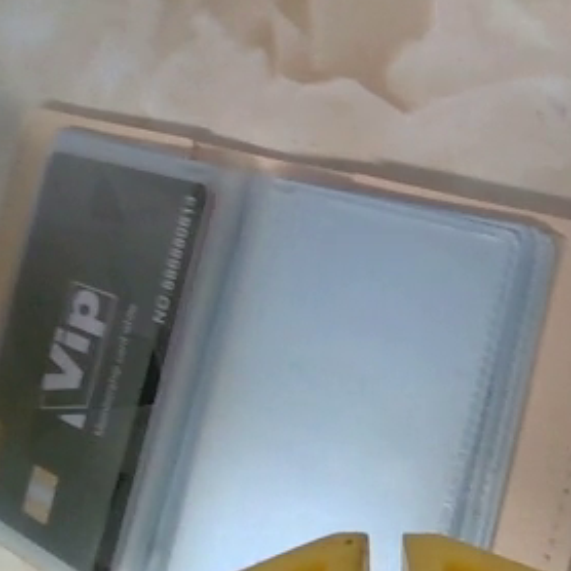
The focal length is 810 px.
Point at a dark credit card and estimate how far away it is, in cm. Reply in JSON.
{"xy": [116, 229], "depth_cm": 18.1}
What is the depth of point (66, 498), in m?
0.18
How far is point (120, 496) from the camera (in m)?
0.17
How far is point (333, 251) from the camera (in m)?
0.15
